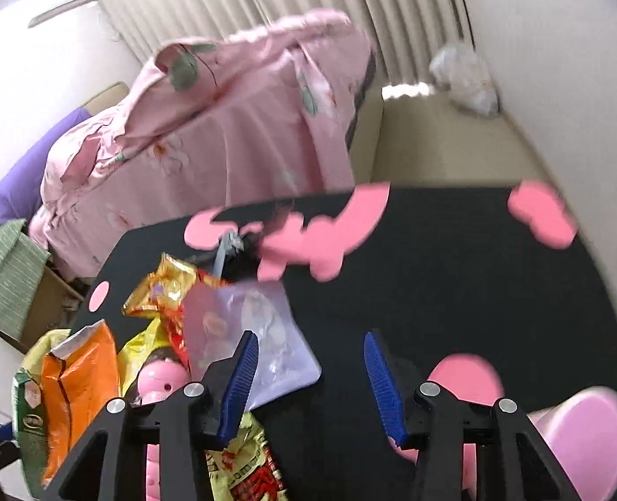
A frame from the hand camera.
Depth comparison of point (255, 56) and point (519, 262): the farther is point (255, 56).
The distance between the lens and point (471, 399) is 11 cm.
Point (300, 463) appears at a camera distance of 11 cm.
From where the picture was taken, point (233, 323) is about 16 cm away.
